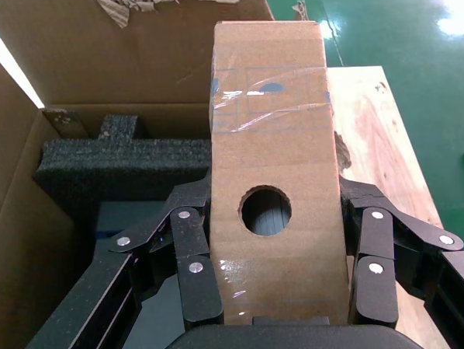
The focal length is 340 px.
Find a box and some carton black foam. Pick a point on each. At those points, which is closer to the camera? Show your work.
Box: pixel (270, 171), depth ~ 12.8 cm
Carton black foam: pixel (122, 166), depth ~ 37.7 cm
Depths: 12.8 < 37.7
Closer: box
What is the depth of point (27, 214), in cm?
36.6
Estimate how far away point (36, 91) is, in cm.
38.7
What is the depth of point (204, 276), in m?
0.089
